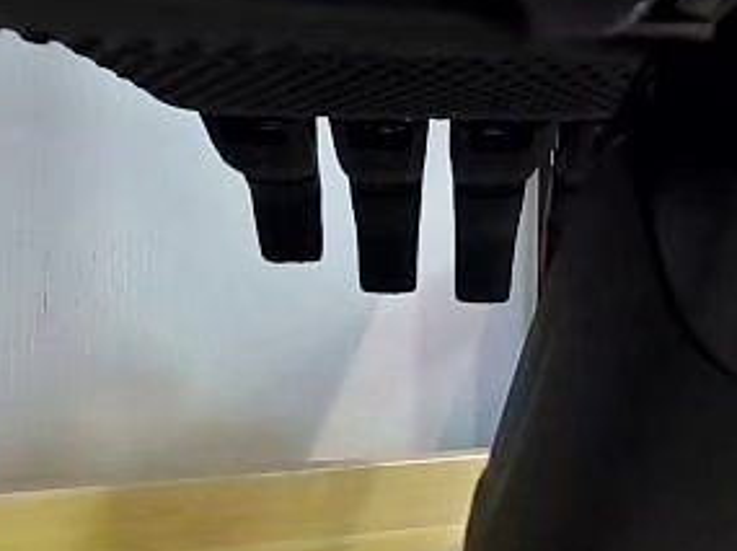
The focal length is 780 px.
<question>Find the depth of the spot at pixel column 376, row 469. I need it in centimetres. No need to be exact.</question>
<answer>27 cm</answer>
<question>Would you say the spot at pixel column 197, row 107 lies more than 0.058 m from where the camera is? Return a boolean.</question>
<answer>True</answer>
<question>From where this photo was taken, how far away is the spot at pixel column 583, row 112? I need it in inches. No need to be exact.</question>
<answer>3 in</answer>
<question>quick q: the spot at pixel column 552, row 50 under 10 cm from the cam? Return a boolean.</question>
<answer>True</answer>
